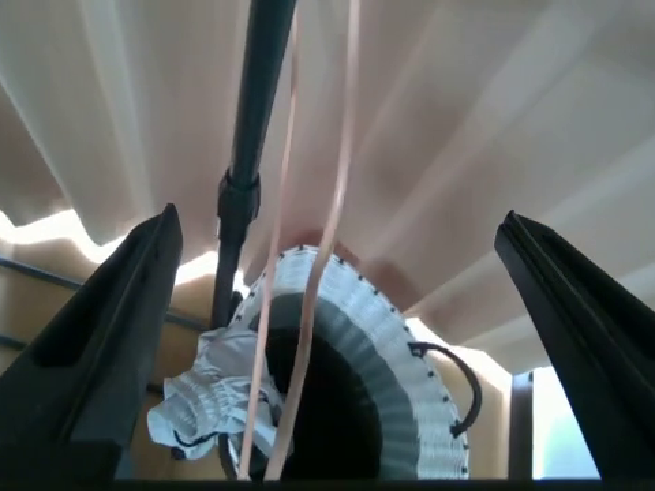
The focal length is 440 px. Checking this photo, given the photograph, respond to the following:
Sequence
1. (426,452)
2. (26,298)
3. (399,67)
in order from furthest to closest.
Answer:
(26,298), (426,452), (399,67)

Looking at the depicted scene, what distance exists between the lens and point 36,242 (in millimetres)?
967

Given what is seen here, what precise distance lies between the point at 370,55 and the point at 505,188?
0.302m

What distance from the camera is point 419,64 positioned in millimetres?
490

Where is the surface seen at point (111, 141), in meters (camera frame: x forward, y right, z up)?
(0.673, -0.337, 0.163)

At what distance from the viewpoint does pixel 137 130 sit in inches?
26.04

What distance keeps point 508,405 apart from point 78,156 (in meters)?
1.092

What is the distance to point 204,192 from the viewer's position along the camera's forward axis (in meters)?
0.792

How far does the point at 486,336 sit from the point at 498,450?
0.961 feet

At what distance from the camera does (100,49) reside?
510mm

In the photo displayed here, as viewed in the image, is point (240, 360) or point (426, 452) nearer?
point (240, 360)

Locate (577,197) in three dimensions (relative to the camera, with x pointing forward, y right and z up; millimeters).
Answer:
(609, 337, 65)

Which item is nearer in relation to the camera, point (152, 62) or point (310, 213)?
point (152, 62)

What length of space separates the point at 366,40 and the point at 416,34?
0.169 ft

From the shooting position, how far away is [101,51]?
512 mm

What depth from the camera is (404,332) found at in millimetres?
696

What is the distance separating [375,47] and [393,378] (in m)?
0.540

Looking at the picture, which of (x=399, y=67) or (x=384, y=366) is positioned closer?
(x=399, y=67)

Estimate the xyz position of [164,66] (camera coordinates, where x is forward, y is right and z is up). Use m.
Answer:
(0.530, -0.200, 0.219)

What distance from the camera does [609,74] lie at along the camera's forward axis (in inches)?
18.72

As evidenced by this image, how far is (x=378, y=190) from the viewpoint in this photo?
74.9 cm

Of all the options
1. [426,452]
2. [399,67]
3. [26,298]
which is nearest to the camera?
[399,67]

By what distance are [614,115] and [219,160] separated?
53.1cm
